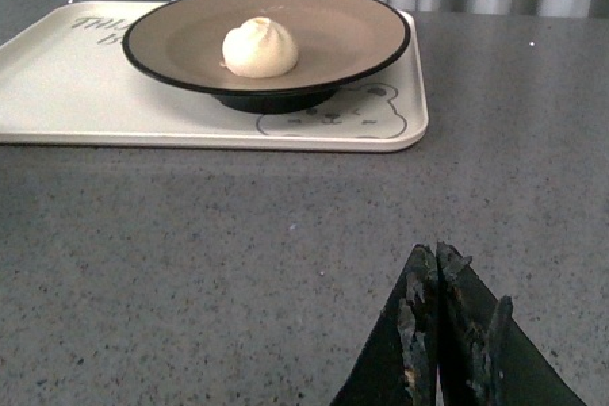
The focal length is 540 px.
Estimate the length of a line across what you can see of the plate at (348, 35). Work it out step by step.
True size ≈ 21.0 cm
Opposite edges: (126, 55), (406, 44)
Size in the image = √((406 - 126)² + (55 - 44)²) = 280 px
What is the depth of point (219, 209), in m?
0.331
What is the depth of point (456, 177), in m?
0.364
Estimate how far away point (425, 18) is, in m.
0.636
